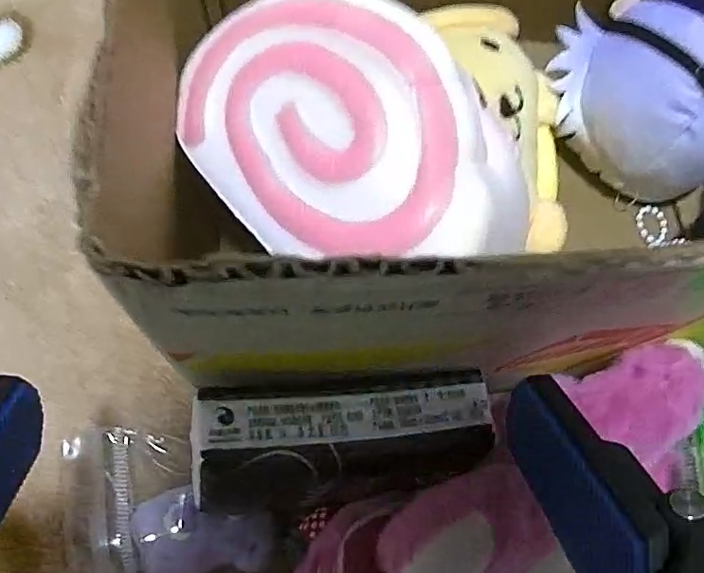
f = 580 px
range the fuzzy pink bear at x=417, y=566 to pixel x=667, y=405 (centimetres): 6.9
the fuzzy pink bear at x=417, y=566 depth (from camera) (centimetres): 9.8
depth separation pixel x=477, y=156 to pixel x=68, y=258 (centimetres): 7.7
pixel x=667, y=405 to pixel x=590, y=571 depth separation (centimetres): 4.2
